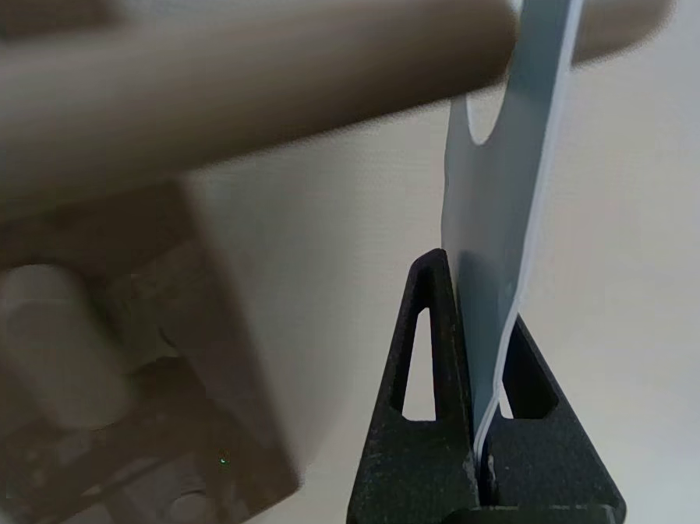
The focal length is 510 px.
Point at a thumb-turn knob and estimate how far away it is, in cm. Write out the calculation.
Position in the image: (50, 342)
Edges: (15, 377), (101, 320)
Apparent span = sqrt((101 - 15)**2 + (377 - 320)**2) = 103 px
True span ~ 2.3 cm
Distance = focal length * true span / apparent span = 510 * 2.3 / 103 = 11.4 cm
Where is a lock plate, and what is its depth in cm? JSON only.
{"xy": [163, 327], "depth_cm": 13.1}
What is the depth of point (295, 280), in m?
0.178
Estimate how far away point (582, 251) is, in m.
0.254
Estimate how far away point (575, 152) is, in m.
0.220
